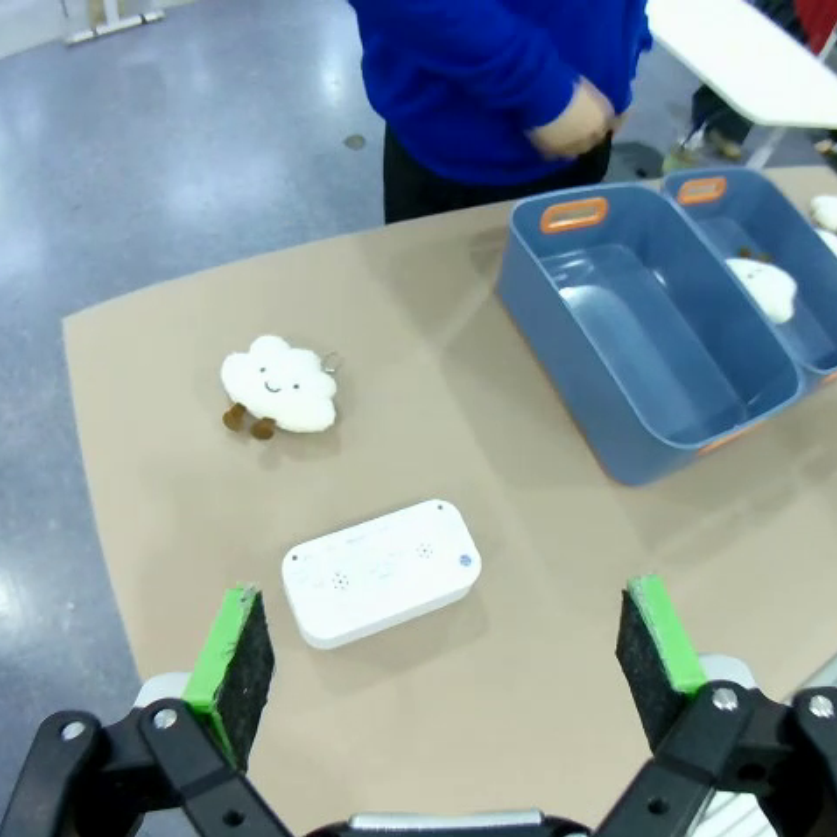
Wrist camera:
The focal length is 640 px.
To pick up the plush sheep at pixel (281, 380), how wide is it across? 90 mm
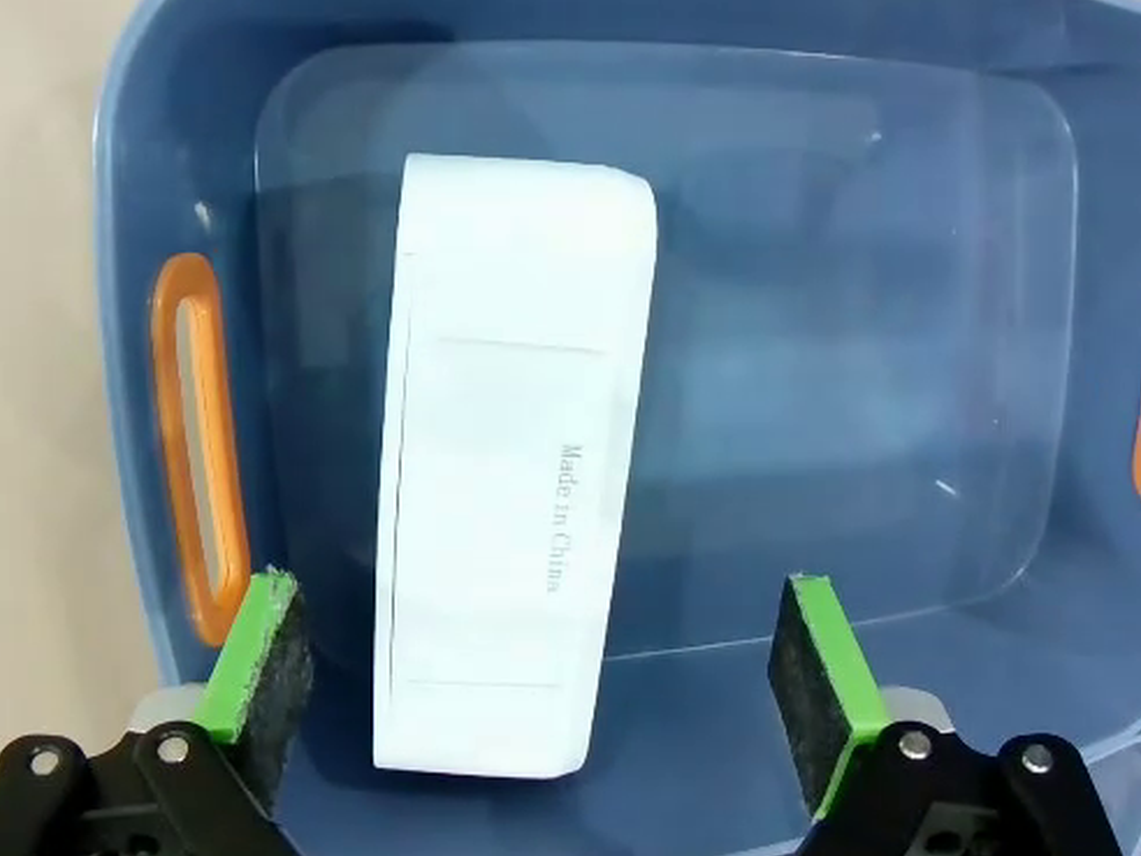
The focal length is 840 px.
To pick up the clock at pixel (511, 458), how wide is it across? 47 mm
